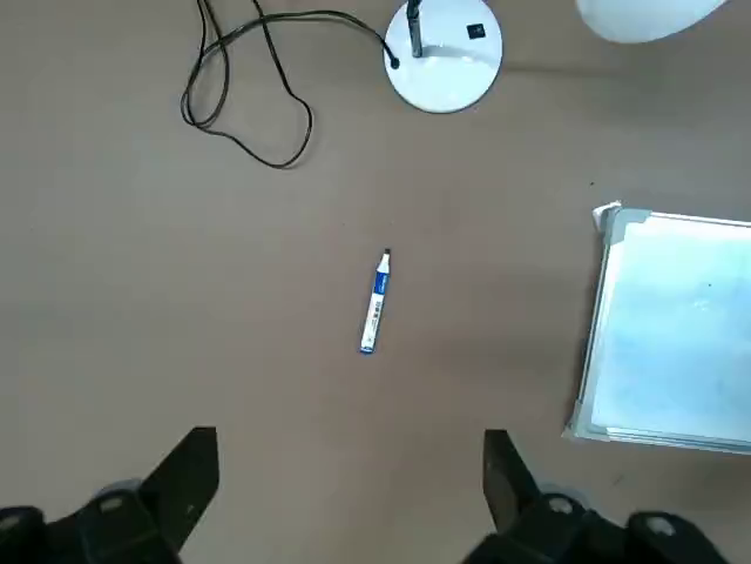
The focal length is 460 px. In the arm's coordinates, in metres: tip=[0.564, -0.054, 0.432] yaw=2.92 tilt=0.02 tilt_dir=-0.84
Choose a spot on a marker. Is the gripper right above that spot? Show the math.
Marker: pixel (381, 273)
Where the gripper would land: (382, 290)
Gap right in the picture ≈ -0.001 m
Gap up in the picture ≈ 0.021 m
Picture right, in the arm's axes = (cos(yaw), sin(yaw)) = (cos(2.92), sin(2.92)) = (-0.976, 0.220)
Picture up, in the arm's axes = (-sin(yaw), cos(yaw)) = (-0.220, -0.976)
Move = gap right × picture right + gap up × picture up = -0.001 × (-0.976, 0.220) + 0.021 × (-0.220, -0.976) = (-0.004, -0.021) m
Target = tip + move = (0.564, -0.054) + (-0.004, -0.021) = (0.560, -0.075) m
Distance to move = √((-0.004)² + (-0.021)²) = 0.021 m
Lined up (within 0.02 m)? 0.021 ≥ 0.02, so no
